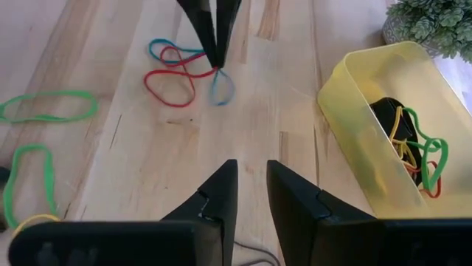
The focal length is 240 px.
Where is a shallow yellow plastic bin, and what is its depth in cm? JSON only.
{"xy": [392, 71], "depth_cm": 31.0}
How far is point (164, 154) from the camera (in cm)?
22.9
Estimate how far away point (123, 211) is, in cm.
20.3
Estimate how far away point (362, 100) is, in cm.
22.8
